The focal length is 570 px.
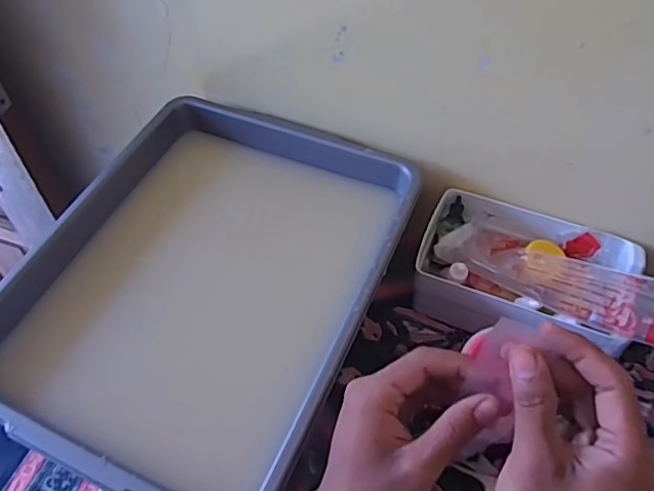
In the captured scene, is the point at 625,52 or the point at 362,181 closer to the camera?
the point at 625,52

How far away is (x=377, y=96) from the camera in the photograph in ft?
1.84

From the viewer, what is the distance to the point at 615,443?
0.31m

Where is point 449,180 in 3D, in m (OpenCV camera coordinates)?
(0.124, -0.067, 0.590)

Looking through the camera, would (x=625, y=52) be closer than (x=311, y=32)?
Yes

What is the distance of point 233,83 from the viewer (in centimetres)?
62.3

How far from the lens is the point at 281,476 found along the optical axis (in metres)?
0.41

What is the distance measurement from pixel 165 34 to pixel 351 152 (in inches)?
9.39

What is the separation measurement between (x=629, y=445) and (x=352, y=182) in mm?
355

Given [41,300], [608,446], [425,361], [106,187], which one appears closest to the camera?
[608,446]

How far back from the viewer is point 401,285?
24.33 inches

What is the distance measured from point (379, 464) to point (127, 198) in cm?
39.3

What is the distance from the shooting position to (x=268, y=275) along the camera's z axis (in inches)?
22.53

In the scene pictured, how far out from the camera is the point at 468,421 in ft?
1.14

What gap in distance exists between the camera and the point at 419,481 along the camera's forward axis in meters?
0.34

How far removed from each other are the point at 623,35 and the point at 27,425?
1.759ft

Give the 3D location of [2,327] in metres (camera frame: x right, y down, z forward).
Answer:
(-0.283, 0.071, 0.491)

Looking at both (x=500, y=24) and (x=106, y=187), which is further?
(x=106, y=187)

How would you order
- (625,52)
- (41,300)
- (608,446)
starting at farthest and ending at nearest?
1. (41,300)
2. (625,52)
3. (608,446)

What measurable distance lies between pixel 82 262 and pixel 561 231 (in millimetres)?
472

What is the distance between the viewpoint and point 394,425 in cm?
35.5

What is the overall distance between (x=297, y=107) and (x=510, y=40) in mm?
226

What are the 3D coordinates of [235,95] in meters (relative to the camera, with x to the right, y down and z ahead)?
(-0.102, -0.168, 0.632)
